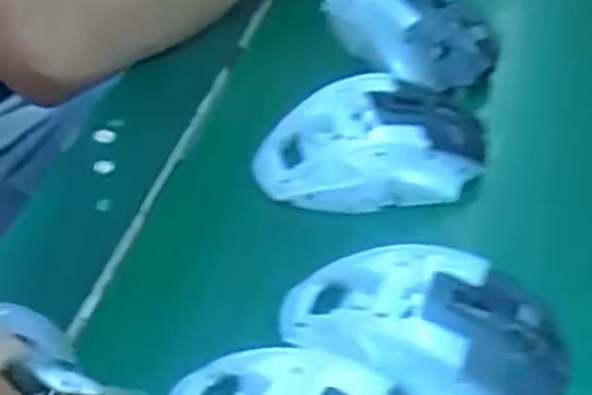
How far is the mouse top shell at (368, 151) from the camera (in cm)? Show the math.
Endpoints: (252, 157), (485, 157)
Actual size ≈ 11.5 cm
Size in pixels = 485 - 252 = 233 px
Focal length ≈ 810 px
Distance = focal length · actual size / size in pixels = 810 · 11.5 / 233 = 40.0 cm
